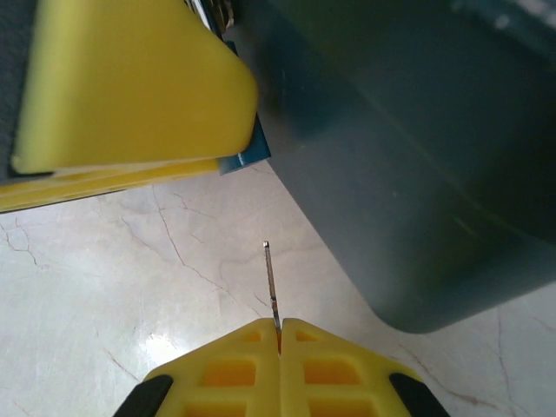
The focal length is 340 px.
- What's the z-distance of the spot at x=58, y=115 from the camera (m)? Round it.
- roughly 0.04 m
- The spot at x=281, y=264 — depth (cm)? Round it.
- roughly 13 cm
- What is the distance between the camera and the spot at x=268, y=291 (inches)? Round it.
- roughly 5 in
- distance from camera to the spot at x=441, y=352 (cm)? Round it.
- roughly 11 cm
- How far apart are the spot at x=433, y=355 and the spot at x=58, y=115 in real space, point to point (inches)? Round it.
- roughly 5 in
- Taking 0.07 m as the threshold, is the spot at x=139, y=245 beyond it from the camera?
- yes
